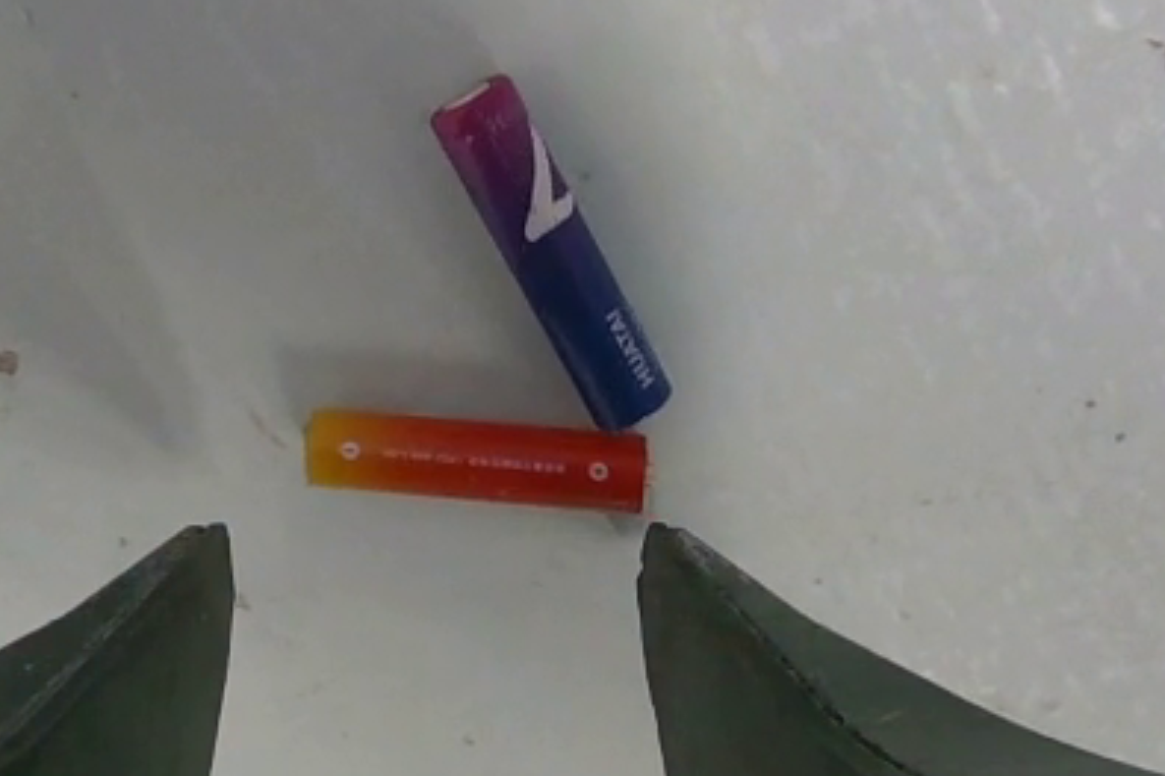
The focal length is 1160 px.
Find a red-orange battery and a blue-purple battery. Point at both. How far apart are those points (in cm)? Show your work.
Red-orange battery: pixel (414, 455), depth ≈ 14.8 cm
Blue-purple battery: pixel (520, 190), depth ≈ 13.1 cm
Difference in the image plane ≈ 3.3 cm
Depth difference = 14.8 - 13.1 = 1.7 cm
Distance = √(difference in the image plane² + depth difference²) = √(3.3² + 1.7²) = 3.7 cm
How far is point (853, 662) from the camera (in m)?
0.099
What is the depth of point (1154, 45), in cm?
12.0
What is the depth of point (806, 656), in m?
0.100
